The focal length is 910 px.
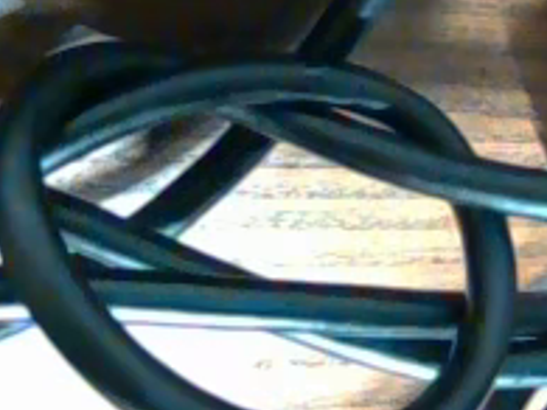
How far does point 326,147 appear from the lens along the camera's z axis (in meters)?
0.085

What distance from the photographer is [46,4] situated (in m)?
0.081

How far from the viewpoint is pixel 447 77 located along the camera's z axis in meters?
0.100

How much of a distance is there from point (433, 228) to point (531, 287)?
0.079 feet

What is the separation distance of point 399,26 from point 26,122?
0.134 feet

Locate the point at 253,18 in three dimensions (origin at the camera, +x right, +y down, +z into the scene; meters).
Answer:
(-0.002, -0.018, 0.089)

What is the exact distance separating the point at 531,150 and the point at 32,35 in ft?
0.204

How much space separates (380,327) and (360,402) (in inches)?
1.87

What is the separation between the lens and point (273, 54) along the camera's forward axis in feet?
0.270

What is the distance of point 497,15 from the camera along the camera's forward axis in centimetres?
9.8

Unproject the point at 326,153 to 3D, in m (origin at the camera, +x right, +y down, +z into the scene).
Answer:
(0.005, -0.005, 0.085)

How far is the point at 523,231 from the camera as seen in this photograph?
12.3 cm

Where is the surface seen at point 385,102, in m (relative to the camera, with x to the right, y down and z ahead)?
(0.010, -0.010, 0.085)

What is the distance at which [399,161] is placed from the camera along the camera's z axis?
8.4 centimetres

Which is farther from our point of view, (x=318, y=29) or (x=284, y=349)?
(x=284, y=349)

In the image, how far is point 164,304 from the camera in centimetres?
8.2

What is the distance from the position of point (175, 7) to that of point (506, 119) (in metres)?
0.044

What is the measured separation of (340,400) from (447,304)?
0.150 feet

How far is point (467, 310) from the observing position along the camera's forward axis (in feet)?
0.282
